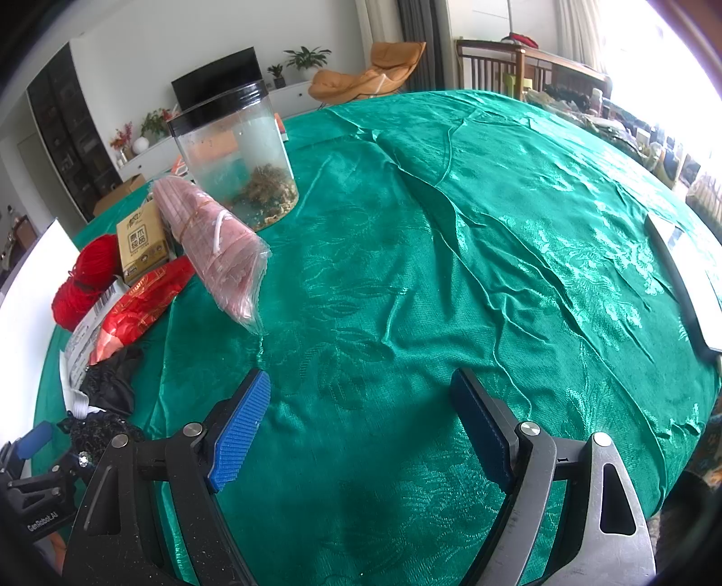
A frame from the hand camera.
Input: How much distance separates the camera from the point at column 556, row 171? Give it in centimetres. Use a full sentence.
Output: The distance between the lens and the point at column 556, row 171 is 22.5 centimetres.
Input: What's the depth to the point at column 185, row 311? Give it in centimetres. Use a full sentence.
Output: Along the camera's viewing axis, the point at column 185, row 311 is 17.6 centimetres out.
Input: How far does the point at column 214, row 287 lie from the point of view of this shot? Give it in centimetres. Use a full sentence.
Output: From the viewpoint of this photo, the point at column 214, row 287 is 11.7 centimetres away.
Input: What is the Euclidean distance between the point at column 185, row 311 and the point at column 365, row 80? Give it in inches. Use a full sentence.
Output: The Euclidean distance from the point at column 185, row 311 to the point at column 365, row 80 measures 72.5 inches.
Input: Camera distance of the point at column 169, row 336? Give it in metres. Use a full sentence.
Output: In this image, the depth of the point at column 169, row 336 is roughly 0.163 metres.
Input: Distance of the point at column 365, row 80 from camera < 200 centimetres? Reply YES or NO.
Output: YES
